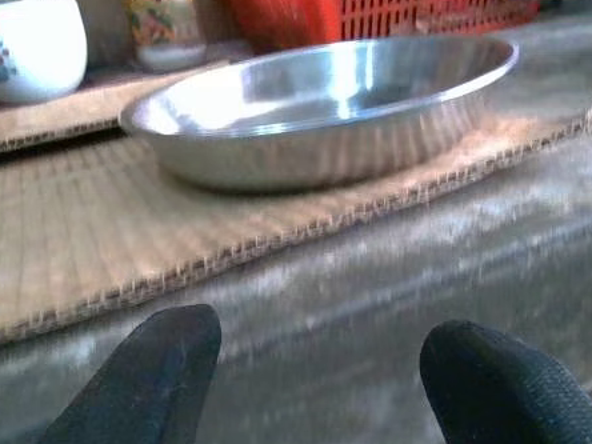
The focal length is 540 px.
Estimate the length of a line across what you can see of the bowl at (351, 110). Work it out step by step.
Actual size ~ 12.3 cm
Edge pixels: (151, 144), (489, 88)
Size in pixels = sqrt((489 - 151)**2 + (144 - 88)**2) = 343 px
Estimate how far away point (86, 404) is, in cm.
6.7
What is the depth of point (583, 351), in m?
0.194
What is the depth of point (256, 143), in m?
0.176
